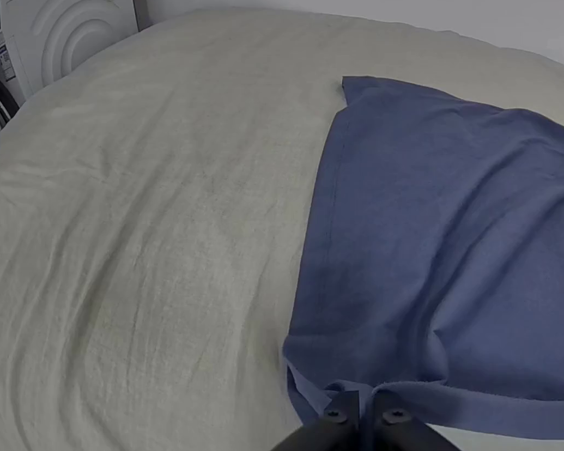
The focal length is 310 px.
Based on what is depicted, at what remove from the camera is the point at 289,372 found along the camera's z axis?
17.5cm

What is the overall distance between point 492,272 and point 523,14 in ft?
3.434

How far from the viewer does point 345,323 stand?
192 mm

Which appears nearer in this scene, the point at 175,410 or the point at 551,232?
the point at 175,410

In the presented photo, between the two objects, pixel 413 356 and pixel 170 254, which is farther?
pixel 170 254

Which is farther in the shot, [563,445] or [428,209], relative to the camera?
[428,209]

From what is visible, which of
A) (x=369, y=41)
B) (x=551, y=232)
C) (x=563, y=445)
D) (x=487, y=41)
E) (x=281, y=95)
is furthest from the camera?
(x=487, y=41)

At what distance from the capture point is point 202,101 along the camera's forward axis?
410mm

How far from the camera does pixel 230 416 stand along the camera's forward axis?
0.165 m

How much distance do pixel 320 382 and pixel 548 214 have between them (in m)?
0.274

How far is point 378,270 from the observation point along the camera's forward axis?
0.216m

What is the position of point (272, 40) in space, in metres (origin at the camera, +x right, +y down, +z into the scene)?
(-0.042, -0.395, 0.599)

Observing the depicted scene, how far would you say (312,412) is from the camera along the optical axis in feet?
0.507

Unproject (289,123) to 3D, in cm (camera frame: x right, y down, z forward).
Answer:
(0.5, -11.8, 35.3)

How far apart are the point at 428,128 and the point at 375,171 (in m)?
0.112

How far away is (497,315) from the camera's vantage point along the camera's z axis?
0.587ft

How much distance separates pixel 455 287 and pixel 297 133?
23.4cm

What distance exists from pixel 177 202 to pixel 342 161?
0.534ft

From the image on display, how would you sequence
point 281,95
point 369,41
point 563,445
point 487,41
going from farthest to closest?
point 487,41 → point 369,41 → point 281,95 → point 563,445

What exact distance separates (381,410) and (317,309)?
121mm

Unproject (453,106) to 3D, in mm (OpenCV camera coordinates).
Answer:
(222, -172, 360)

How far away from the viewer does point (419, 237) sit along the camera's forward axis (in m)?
0.229

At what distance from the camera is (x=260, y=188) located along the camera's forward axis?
0.286 metres
